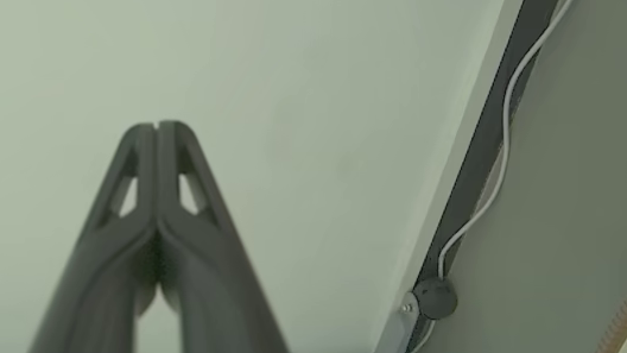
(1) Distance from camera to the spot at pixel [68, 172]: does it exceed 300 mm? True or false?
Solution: True.
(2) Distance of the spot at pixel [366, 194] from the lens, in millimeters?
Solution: Roughly 785 mm.
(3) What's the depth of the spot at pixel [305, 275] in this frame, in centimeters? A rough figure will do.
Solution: Roughly 85 cm.
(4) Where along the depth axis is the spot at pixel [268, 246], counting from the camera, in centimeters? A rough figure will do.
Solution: Roughly 80 cm.
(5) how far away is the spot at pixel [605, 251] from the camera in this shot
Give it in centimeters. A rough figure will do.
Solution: Roughly 64 cm.
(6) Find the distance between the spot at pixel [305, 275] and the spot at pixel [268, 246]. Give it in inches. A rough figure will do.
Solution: Roughly 3 in.
